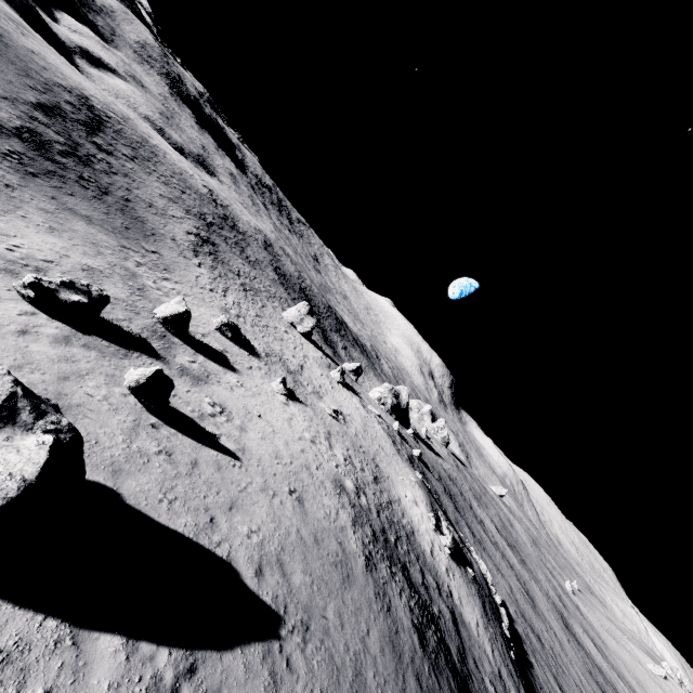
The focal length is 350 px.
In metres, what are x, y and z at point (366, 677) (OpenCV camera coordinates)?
(0.61, 10.01, 10.48)

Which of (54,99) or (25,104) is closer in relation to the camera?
(25,104)

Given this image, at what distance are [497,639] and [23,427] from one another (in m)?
34.2

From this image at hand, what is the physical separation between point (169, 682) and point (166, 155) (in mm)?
77709

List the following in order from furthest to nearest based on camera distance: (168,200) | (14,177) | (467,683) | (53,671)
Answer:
1. (168,200)
2. (14,177)
3. (467,683)
4. (53,671)

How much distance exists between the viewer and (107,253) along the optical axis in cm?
2736

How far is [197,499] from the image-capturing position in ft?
35.1

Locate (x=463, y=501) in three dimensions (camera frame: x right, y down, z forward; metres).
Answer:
(23.20, 30.69, 68.44)

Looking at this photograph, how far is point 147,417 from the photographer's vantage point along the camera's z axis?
12500 mm

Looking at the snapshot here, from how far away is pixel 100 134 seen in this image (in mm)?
43781

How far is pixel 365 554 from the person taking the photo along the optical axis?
16.7 metres

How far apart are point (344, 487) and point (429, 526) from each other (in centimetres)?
1293

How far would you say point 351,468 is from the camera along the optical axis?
25688 mm

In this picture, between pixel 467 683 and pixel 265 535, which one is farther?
pixel 467 683

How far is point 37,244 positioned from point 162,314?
725cm

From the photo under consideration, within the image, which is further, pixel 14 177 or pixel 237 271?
pixel 237 271

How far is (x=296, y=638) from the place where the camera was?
30.9ft

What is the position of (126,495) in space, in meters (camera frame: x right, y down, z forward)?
(-5.67, 3.83, 8.92)

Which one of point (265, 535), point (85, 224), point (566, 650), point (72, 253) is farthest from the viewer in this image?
point (566, 650)

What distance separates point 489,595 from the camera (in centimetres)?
3312

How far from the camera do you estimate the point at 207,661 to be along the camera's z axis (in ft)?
23.6

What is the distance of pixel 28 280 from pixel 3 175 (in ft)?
55.5

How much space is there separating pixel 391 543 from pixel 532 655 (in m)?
31.9
